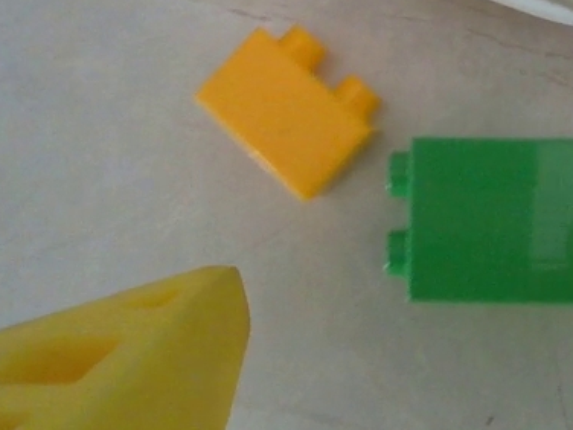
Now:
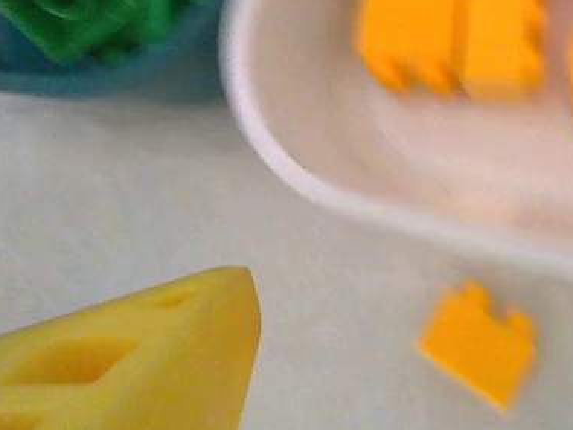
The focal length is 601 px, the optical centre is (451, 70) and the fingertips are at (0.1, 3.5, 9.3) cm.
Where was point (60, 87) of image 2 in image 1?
out of view
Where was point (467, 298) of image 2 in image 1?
[284, 48]
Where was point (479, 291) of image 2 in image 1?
[305, 44]
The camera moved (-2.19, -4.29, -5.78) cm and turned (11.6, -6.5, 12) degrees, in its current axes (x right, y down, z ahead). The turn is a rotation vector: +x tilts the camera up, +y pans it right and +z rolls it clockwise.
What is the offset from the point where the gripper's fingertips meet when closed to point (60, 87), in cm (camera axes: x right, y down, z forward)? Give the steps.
In image 1: out of view, so can't triangulate
Estimated depth ≈ 16.1 cm
Right of the camera = (x - centre x) * depth / focal length = (60 - 451) * 16.1 / 601 = -10.5 cm
Down from the camera = (y - centre y) * depth / focal length = (87 - 70) * 16.1 / 601 = 0.5 cm
From the fingertips = (right, down, depth) - fingertips = (-10.5, 0.5, 16.1) - (0.1, 3.5, 9.3) = (-10.6, -3.0, 6.8) cm
If I closed now, would that point be between the fingertips? no
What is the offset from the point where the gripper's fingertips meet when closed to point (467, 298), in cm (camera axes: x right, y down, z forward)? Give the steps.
In image 1: (284, 48)
Lens distortion: small
Corrected for the turn = (284, 48) rotated by (-11.6, 6.5, -12) degrees = (365, 197)
Shift in x = 365 - 467 = -102 px
Pixels from centre = 365 - 451 = -86 px
Depth = (focal length * move right - pixels from centre * move ahead) / shift = (601 * (-2.19) - (-86) * (-5.78)) / (-102) = (-1316.19 - 497.08) / (-102) = -1813.27 / (-102) = 17.8 cm
Right of the camera = (x - centre x) * depth / focal length = (467 - 451) * 17.8 / 601 = 0.5 cm
Down from the camera = (y - centre y) * depth / focal length = (298 - 70) * 17.8 / 601 = 6.8 cm
From the fingertips = (right, down, depth) - fingertips = (0.5, 6.8, 17.8) - (0.1, 3.5, 9.3) = (0.4, 3.3, 8.5) cm
If I closed now, would that point be between the fingertips? no
